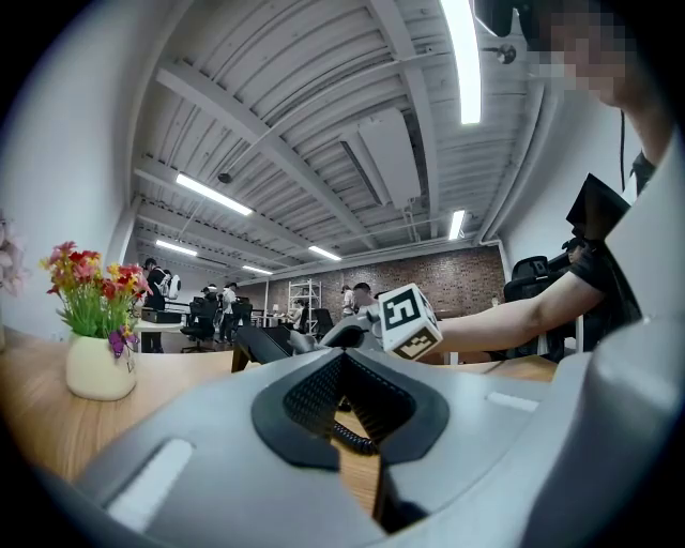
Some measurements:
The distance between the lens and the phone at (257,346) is 241 mm.
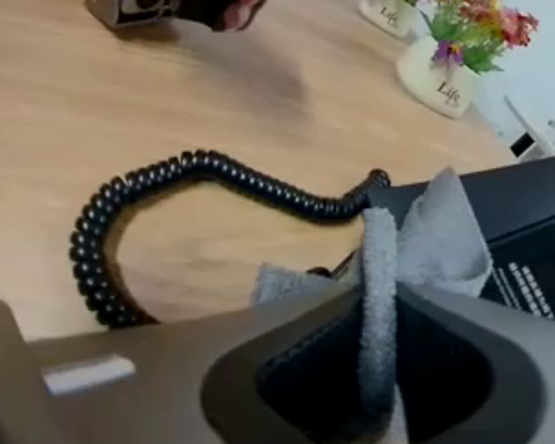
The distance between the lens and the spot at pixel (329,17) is 358 mm.
